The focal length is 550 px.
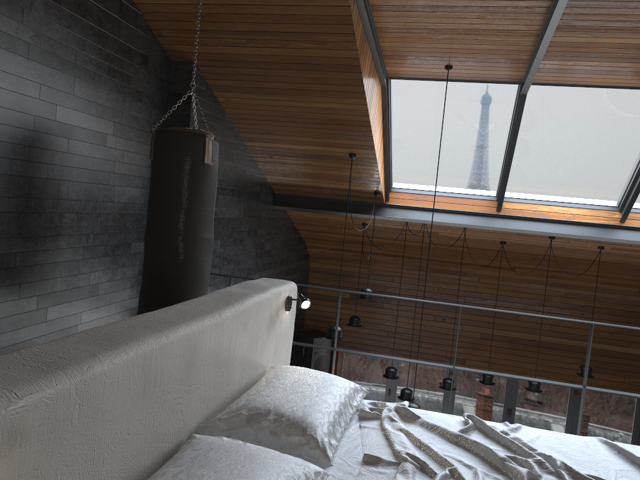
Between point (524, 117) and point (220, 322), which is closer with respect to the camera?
point (220, 322)

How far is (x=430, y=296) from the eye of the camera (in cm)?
873

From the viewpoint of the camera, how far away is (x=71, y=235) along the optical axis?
3.54 metres

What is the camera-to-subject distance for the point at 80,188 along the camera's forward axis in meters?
3.57

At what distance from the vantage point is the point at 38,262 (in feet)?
10.7

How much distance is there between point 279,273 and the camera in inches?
296

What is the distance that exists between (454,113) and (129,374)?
4896 mm

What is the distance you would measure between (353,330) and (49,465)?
313 inches

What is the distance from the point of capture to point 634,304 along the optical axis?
8054mm

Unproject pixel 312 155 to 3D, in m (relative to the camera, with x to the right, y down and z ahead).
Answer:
(-0.07, -0.87, 5.77)

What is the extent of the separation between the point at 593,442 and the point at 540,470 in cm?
52

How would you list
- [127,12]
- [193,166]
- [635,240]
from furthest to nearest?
[635,240], [127,12], [193,166]

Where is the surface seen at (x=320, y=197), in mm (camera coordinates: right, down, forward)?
(4, -506, 6833)

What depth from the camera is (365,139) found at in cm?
525

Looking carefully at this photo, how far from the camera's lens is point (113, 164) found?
391 centimetres

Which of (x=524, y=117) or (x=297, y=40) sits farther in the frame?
(x=524, y=117)

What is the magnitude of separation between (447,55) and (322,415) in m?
3.64

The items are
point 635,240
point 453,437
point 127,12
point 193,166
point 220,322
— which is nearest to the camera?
point 220,322

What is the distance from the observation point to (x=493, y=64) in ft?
15.8

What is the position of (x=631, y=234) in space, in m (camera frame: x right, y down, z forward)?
(3.41, -0.05, 6.07)

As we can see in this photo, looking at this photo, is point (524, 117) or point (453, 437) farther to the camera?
point (524, 117)

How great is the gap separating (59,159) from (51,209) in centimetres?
31

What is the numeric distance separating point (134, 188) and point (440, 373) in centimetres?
660
